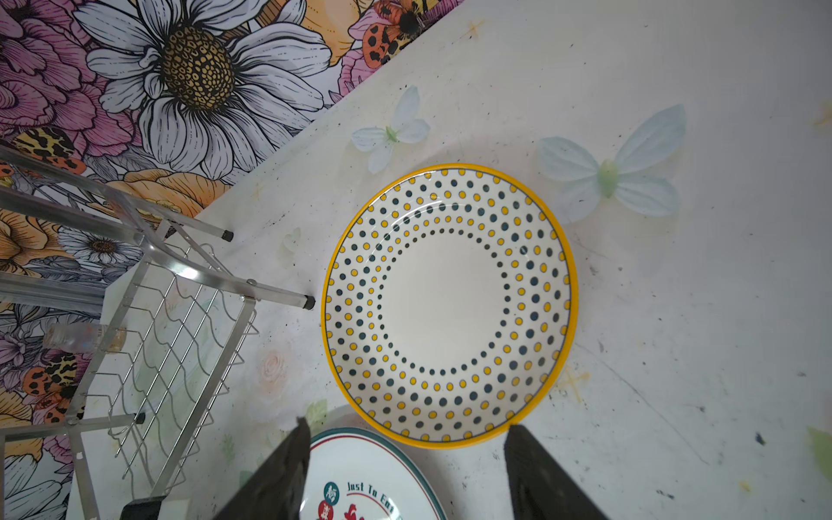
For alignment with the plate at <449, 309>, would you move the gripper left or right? right
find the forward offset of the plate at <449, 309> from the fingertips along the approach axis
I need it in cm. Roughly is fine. 16
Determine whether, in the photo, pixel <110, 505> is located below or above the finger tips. below
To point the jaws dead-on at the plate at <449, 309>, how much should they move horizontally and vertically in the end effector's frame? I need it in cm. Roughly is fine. right by 3 and down by 6
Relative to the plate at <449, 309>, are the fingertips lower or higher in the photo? lower
